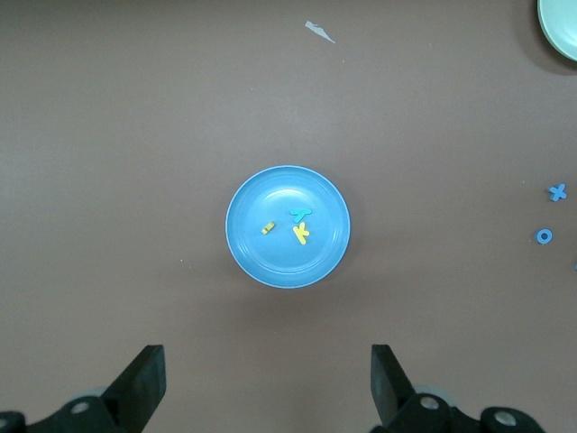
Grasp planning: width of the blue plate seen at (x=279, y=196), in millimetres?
Roughly 196 mm.
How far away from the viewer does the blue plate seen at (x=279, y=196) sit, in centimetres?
Somewhere near 56.6 cm.
